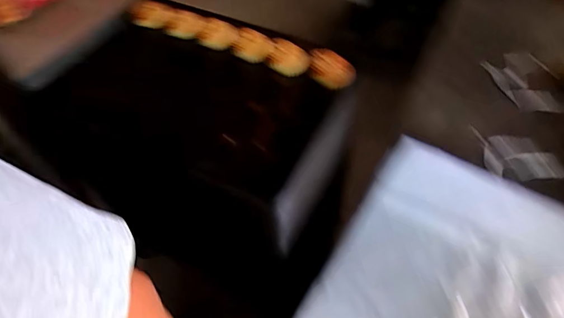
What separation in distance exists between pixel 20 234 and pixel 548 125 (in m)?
0.943

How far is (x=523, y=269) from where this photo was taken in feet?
1.925

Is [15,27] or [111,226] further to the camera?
[15,27]

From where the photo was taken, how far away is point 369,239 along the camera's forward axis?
618 mm

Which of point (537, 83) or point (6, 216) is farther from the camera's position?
point (537, 83)

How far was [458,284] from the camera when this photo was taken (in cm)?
58.2

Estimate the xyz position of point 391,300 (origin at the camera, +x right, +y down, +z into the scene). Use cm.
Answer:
(17.4, 22.5, 57.7)

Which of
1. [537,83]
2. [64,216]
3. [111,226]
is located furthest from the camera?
[537,83]

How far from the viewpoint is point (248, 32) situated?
81.7 cm

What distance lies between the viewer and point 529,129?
0.772 meters

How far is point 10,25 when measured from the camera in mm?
2301

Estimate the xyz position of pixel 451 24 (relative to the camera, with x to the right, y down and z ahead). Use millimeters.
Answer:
(537, -425, 1155)

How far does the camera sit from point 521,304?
0.559 m

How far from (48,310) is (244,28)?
0.722 m

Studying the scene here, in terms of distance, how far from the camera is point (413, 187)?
2.136ft

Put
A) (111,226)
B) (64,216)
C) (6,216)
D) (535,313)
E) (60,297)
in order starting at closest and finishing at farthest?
(6,216) < (60,297) < (64,216) < (111,226) < (535,313)

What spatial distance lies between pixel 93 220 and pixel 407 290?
489 mm

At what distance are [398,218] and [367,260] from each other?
91mm

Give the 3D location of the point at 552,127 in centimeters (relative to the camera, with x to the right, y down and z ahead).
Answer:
(58.9, -6.9, 79.2)

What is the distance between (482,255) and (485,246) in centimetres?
1.9

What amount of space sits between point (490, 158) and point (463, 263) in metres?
0.241

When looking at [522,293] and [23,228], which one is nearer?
[23,228]

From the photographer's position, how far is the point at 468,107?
760mm
